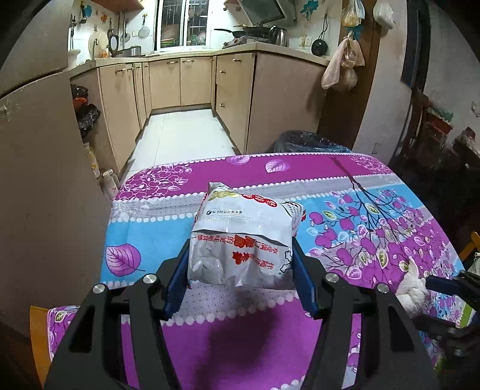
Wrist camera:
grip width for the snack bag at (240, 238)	5.7 centimetres
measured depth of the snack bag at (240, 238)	9.5 centimetres
